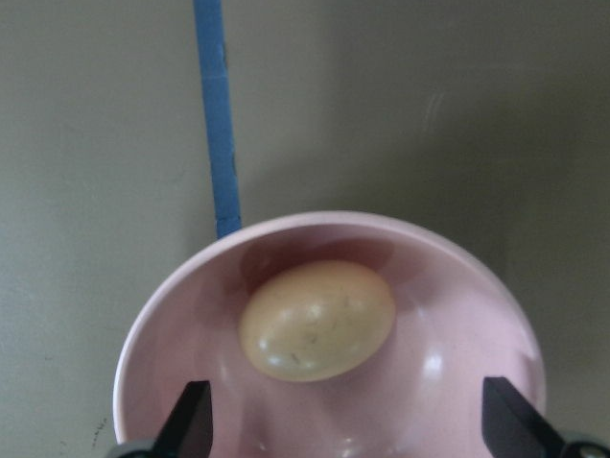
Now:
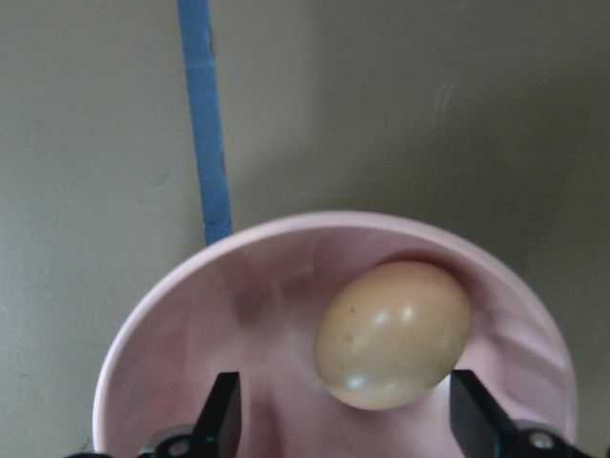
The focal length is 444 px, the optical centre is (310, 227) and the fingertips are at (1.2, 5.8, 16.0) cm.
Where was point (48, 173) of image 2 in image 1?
[76, 172]
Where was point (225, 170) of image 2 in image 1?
[236, 171]
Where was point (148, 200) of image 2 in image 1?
[165, 197]
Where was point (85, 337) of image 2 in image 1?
[106, 323]
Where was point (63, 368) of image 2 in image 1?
[84, 352]
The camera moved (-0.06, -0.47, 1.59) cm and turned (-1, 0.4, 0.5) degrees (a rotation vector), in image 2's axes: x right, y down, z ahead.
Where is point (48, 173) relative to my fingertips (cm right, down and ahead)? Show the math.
In image 1: (76, 172)
Lens distortion: small
Without the rotation = (76, 172) rotated by (1, -0.4, -0.5) degrees = (71, 166)
Disparity in x = 71 − 48 = 23 px
Pixels from centre = 71 − 310 = -239 px
Depth = (focal length × move right − pixels from centre × move ahead) ÷ disparity = (444 × (-0.06) − (-239) × 1.59) ÷ 23 = (-26.64 − (-380.01)) ÷ 23 = 353.37 ÷ 23 = 15.4 cm
Right of the camera = (x − centre x) × depth ÷ focal length = (48 − 310) × 15.4 ÷ 444 = -9.1 cm
Down from the camera = (y − centre y) × depth ÷ focal length = (173 − 227) × 15.4 ÷ 444 = -1.9 cm
From the fingertips = (right, down, depth) − fingertips = (-9.1, -1.9, 15.4) − (1.2, 5.8, 16.0) = (-10.3, -7.7, -0.6) cm
If I closed now, would that point be between the fingertips? no
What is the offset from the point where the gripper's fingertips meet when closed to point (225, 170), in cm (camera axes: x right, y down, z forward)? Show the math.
In image 1: (236, 171)
Lens distortion: small
Without the rotation = (236, 171) rotated by (1, -0.4, -0.5) degrees = (232, 164)
Disparity in x = 232 − 225 = 7 px, too small to triangulate
Depth by eye ≈ 15.9 cm
Right of the camera = (x − centre x) × depth ÷ focal length = (225 − 310) × 15.9 ÷ 444 = -3.0 cm
Down from the camera = (y − centre y) × depth ÷ focal length = (170 − 227) × 15.9 ÷ 444 = -2.0 cm
From the fingertips = (right, down, depth) − fingertips = (-3.0, -2.0, 15.9) − (1.2, 5.8, 16.0) = (-4.2, -7.8, -0.1) cm
If I closed now, would that point be between the fingertips? no
